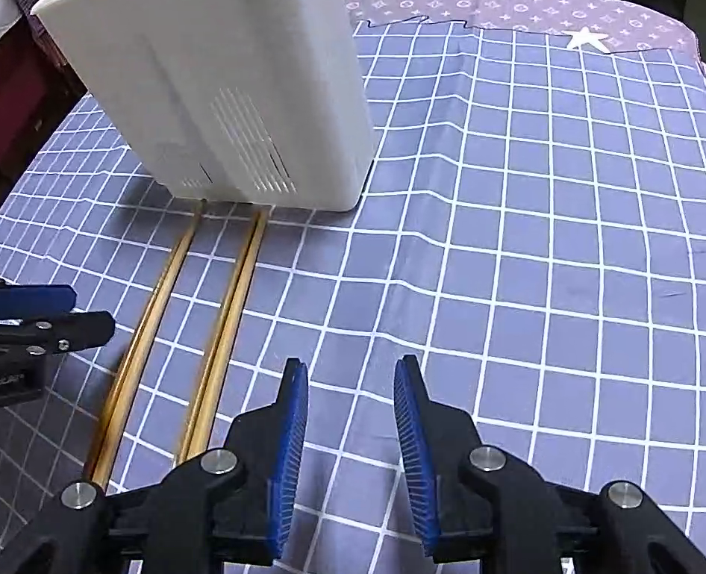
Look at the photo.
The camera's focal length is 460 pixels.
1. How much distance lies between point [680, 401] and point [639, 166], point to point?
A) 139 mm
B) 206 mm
A) 139 mm
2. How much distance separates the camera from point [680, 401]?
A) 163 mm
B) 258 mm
A) 163 mm
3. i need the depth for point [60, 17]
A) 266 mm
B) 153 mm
B) 153 mm
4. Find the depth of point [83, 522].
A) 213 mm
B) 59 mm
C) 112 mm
B) 59 mm
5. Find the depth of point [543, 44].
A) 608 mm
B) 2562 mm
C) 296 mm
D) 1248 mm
C) 296 mm
